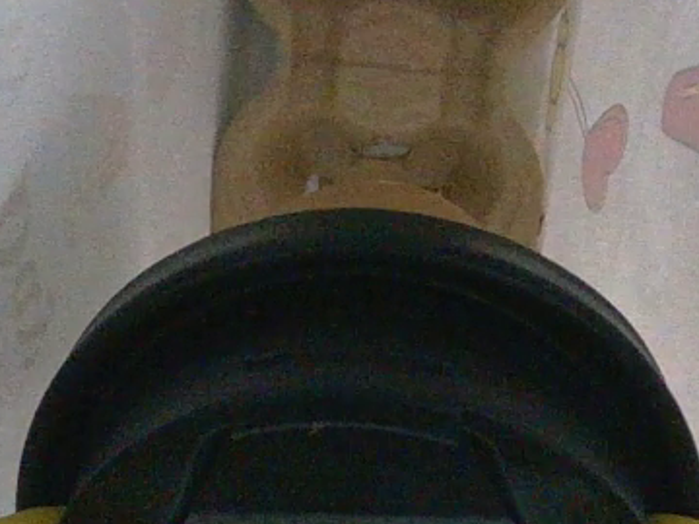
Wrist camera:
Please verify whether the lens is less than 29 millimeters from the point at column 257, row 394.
No
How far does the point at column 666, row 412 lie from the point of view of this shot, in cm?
9 centimeters
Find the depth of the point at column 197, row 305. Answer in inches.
3 inches
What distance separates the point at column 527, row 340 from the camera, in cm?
8 centimeters
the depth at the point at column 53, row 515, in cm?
9 centimeters
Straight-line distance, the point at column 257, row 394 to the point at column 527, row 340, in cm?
3 centimeters
